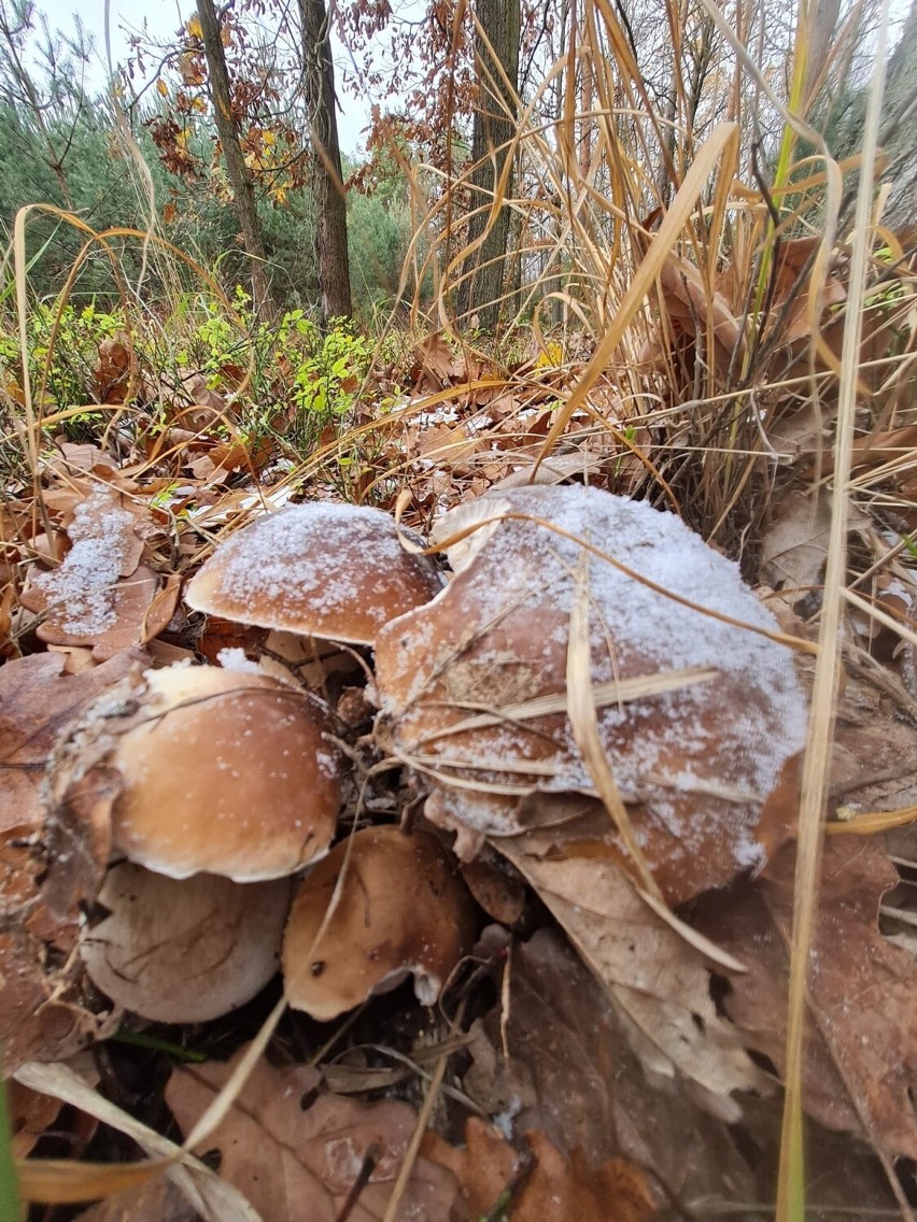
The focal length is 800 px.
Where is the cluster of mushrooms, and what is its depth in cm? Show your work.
Pixel: (448, 736)
Endpoints: (99, 895), (765, 613)
Span in the image = sqrt((765 - 99)**2 + (895 - 613)**2) = 723 px
Real span ~ 22.8 cm
Distance from the camera = focal length * real span / span in the image = 800 * 22.8 / 723 = 25.2 cm
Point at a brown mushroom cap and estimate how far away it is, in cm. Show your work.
Pixel: (636, 634)
Endpoints: (412, 611), (793, 772)
Span in the image = sqrt((793 - 412)**2 + (772 - 611)**2) = 414 px
Real span ~ 12.7 cm
Distance from the camera = focal length * real span / span in the image = 800 * 12.7 / 414 = 24.5 cm
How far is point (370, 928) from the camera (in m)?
0.249
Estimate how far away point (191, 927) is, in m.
0.258
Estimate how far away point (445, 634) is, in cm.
25.8
